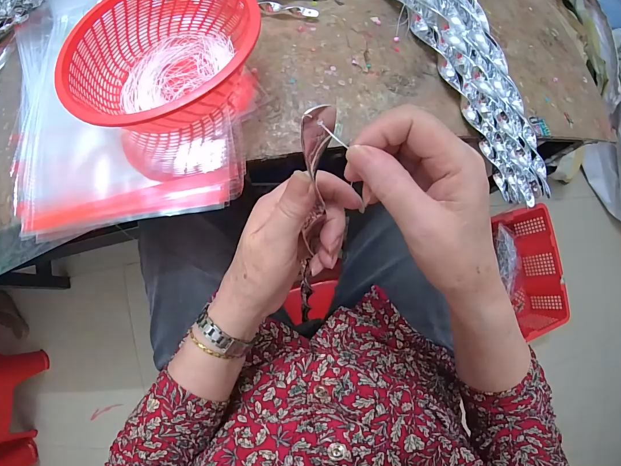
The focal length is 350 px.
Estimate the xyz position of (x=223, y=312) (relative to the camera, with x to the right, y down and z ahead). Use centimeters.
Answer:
(-6.5, 5.9, 25.6)

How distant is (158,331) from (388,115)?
13.86 inches

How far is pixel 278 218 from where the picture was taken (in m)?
0.24

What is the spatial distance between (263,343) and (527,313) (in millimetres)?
1077

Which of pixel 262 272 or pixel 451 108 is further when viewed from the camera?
pixel 451 108

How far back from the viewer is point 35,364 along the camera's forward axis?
849 mm

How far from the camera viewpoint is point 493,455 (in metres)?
0.24

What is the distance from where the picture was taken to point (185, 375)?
0.26 meters

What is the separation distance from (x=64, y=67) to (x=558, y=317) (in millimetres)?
1304

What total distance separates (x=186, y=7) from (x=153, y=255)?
0.29 metres

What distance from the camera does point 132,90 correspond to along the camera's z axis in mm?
308

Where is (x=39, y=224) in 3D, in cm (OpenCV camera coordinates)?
(-26.8, -1.8, 27.8)

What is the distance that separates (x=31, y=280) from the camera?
0.89 metres

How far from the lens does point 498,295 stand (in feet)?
0.66

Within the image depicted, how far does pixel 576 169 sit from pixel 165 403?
151.3cm

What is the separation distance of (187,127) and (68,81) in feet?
0.42

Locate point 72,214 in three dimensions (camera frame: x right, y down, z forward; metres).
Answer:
(-0.224, -0.025, 0.282)

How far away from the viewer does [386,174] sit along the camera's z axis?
0.600 feet

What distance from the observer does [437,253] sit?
7.12 inches
